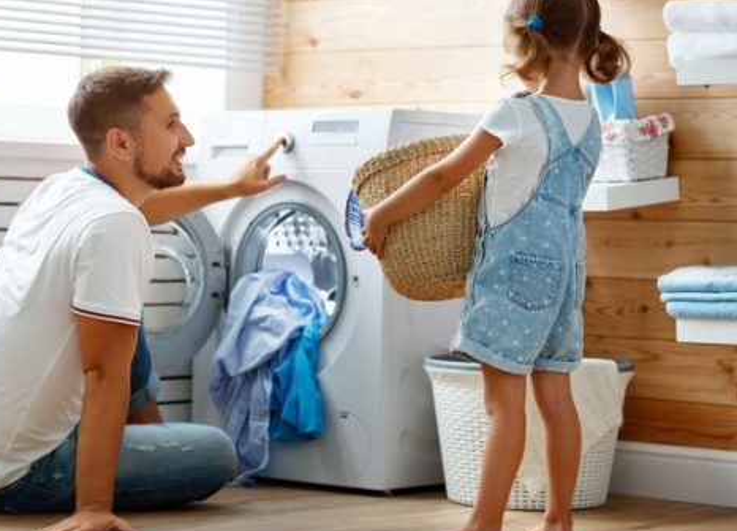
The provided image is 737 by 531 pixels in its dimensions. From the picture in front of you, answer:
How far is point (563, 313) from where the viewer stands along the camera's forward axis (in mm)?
3045

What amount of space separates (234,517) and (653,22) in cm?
147

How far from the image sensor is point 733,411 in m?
3.63

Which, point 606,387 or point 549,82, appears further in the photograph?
point 606,387

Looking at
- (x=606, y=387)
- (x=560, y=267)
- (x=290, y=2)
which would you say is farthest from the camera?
(x=290, y=2)

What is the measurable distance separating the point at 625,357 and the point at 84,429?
139 centimetres

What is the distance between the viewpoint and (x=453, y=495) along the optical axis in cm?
360

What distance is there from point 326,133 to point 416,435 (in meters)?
0.73

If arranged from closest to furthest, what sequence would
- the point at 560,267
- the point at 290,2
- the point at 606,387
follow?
the point at 560,267
the point at 606,387
the point at 290,2

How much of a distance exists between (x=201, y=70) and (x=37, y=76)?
20.0 inches

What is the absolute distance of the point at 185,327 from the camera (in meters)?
3.81

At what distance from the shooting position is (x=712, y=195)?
3.63 m

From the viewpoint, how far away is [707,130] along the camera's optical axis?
3.63m

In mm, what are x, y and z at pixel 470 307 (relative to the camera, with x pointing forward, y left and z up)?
(2976, -187, -77)

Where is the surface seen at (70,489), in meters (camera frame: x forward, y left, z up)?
(3.20, 0.59, -0.44)

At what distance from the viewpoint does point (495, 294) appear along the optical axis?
116 inches

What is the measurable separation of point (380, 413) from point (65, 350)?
883 millimetres

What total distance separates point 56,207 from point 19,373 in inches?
12.7

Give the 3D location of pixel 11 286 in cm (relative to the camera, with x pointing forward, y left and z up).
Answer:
(310, 68, -4)

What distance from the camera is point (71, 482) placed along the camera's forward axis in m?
3.19

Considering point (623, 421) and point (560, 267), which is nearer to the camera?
point (560, 267)

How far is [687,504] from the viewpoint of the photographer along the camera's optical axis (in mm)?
3634
